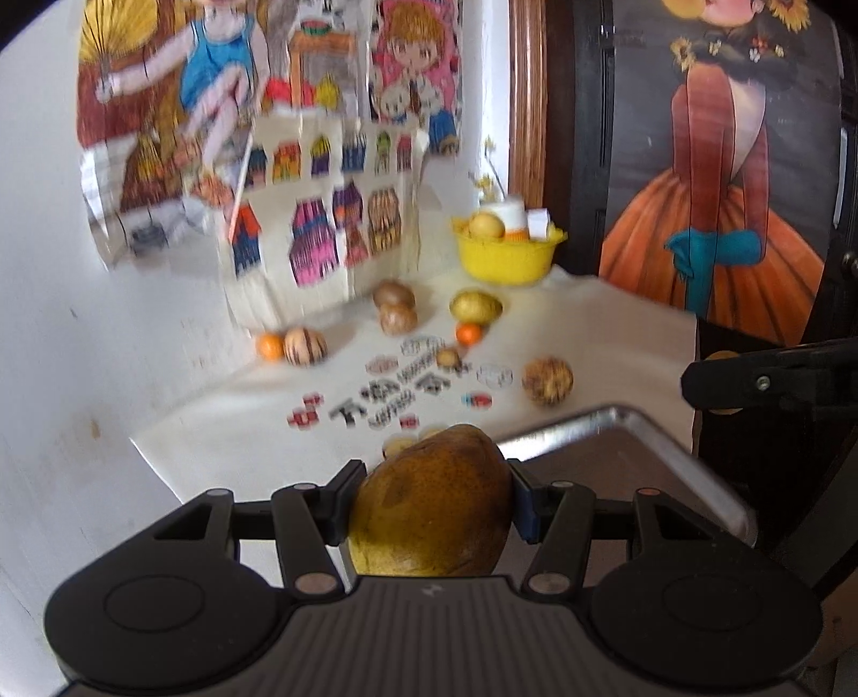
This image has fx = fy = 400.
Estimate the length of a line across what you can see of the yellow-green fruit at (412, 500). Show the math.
Real size ≈ 4.8 cm
Edges: (354, 500), (512, 500)
Apparent size = 512 - 354 = 158 px
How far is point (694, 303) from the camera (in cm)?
83.4
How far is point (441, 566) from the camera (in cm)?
9.9
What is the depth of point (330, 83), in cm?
40.5
